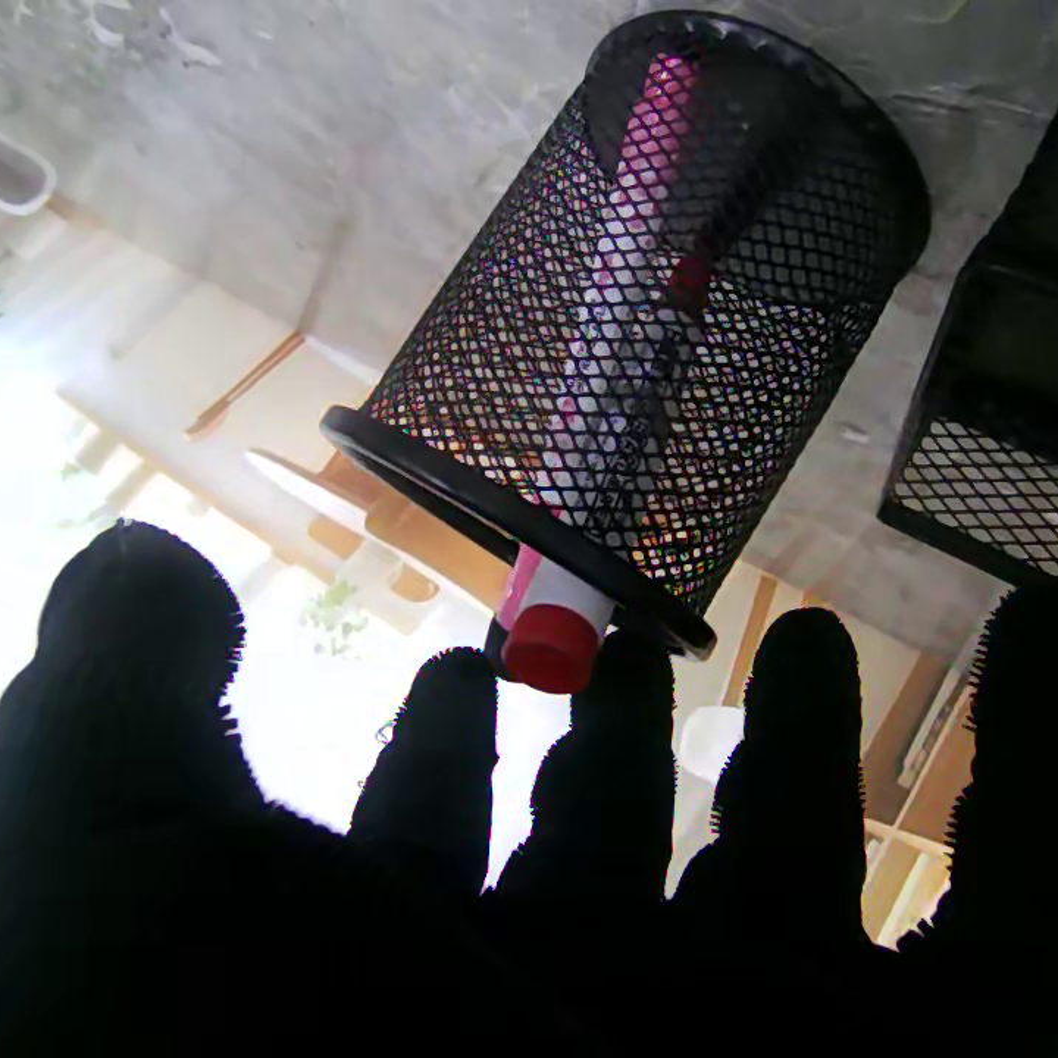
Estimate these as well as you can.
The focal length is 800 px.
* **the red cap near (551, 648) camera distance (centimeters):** 12.3
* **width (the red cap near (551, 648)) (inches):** 0.5
